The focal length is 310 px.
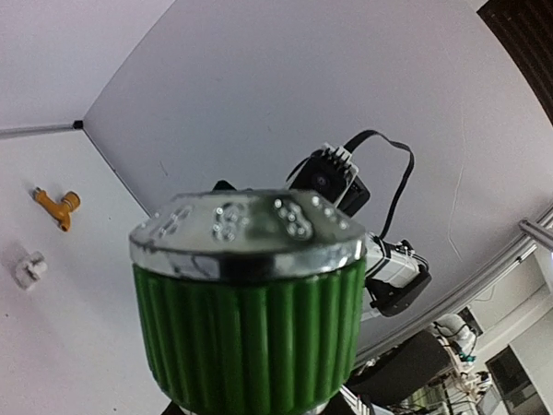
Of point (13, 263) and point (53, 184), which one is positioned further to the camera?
point (53, 184)

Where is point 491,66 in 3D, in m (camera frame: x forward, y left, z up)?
(0.563, -0.507, 0.320)

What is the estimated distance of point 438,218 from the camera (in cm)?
68.1

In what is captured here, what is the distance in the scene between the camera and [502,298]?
4122 mm

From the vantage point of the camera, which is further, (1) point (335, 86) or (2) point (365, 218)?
(2) point (365, 218)

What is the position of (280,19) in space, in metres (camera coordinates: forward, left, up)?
(0.632, -0.014, 0.429)

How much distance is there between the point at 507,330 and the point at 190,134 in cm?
611.4

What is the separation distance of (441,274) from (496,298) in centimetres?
481.3

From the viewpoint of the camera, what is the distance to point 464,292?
69.1 centimetres

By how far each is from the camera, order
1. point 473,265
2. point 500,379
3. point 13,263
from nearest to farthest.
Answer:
1. point 13,263
2. point 473,265
3. point 500,379

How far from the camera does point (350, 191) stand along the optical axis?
33.1 centimetres

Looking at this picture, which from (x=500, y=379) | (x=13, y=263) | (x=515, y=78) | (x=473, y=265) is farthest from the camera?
(x=500, y=379)

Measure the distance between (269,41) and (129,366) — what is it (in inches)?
28.65

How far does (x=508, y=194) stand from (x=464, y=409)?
2.195m

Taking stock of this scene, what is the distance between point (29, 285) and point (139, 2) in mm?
637

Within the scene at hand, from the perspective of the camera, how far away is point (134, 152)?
785 millimetres

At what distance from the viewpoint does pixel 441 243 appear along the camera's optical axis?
2.275 ft

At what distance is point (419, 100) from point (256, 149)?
395 mm

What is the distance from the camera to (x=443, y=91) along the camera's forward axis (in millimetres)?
606

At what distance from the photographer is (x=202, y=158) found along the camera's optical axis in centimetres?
75.5

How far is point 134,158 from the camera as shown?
78.8cm

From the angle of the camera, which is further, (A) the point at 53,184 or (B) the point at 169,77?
(B) the point at 169,77

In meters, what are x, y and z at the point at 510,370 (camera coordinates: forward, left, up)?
(3.928, -4.093, -2.847)
